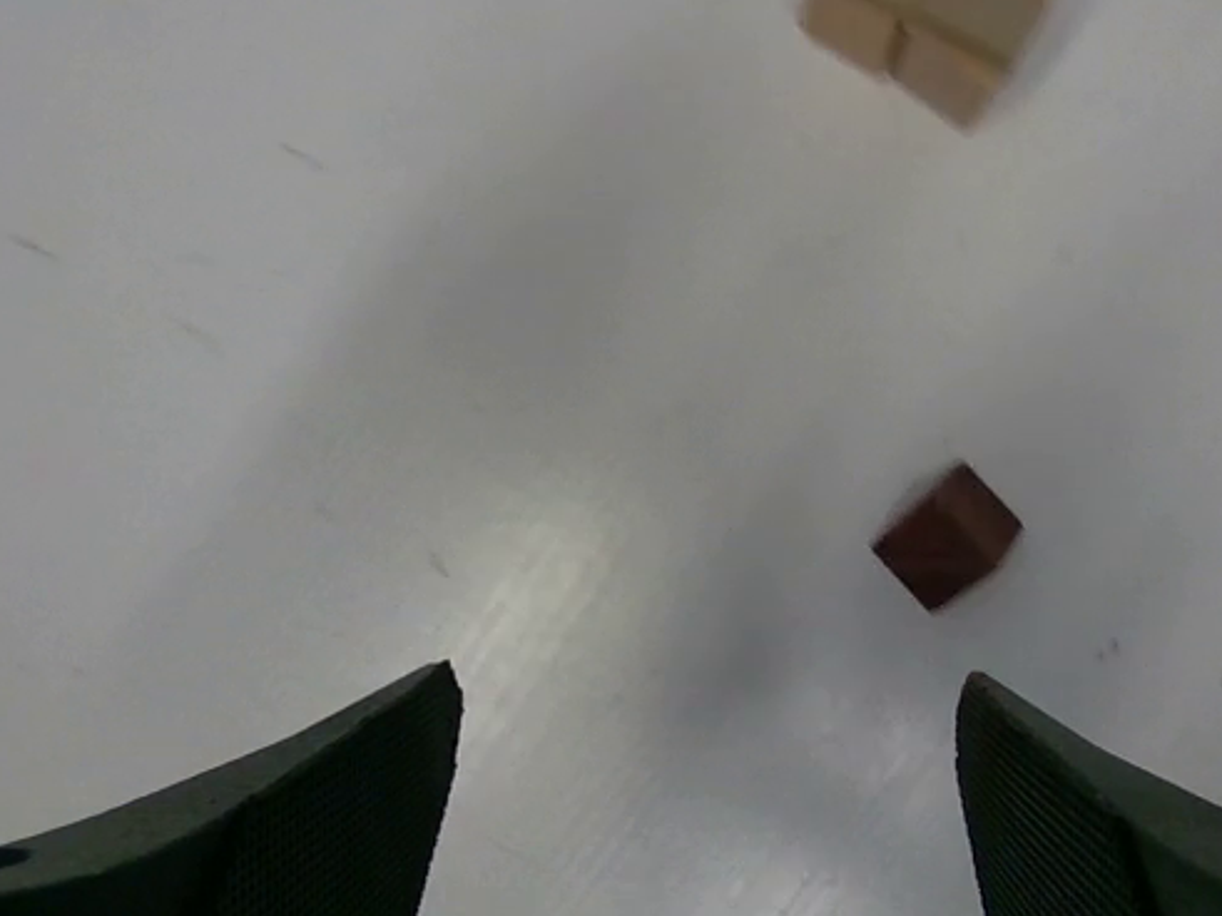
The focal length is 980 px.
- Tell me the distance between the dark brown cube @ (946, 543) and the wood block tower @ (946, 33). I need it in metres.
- 0.147 meters
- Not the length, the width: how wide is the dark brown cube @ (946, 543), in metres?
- 0.040 meters
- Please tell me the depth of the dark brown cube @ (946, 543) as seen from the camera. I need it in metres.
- 0.303 meters
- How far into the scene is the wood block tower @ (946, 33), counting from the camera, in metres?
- 0.274 meters
